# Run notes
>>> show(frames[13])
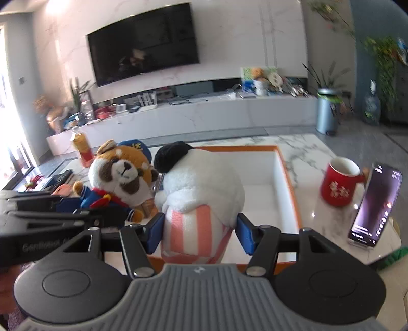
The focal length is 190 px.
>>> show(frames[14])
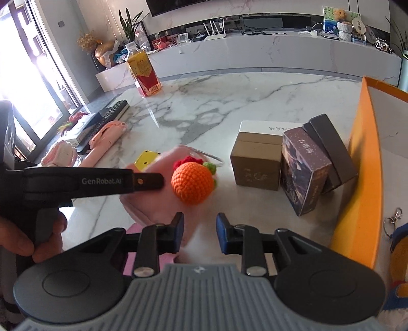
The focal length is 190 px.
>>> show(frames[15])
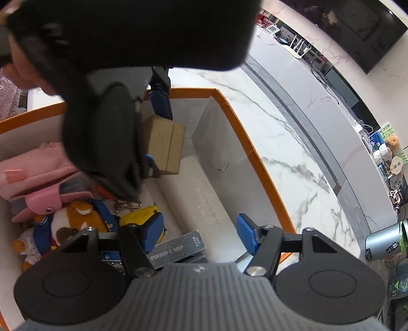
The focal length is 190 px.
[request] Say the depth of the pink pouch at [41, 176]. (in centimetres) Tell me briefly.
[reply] 13.9cm.
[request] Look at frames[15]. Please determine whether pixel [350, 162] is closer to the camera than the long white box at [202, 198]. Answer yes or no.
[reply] no
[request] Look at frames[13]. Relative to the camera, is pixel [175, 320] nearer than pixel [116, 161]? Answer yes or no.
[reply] yes
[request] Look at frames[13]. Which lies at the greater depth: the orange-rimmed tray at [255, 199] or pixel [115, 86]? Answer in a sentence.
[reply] Pixel [115, 86] is farther.
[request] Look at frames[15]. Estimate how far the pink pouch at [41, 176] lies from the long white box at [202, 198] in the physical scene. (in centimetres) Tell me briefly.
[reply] Close to 19.4cm.
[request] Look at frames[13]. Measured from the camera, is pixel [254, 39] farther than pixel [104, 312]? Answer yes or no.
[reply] yes
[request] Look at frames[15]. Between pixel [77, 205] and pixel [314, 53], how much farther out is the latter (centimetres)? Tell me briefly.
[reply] 113.4cm, approximately.
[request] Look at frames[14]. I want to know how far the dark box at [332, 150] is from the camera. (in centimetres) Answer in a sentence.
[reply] The dark box at [332, 150] sits about 15.3cm away.
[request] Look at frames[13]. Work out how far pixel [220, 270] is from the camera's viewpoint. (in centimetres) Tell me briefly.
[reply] 5.7cm from the camera.
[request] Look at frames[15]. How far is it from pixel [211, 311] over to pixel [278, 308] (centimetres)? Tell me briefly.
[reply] Roughly 1.8cm.
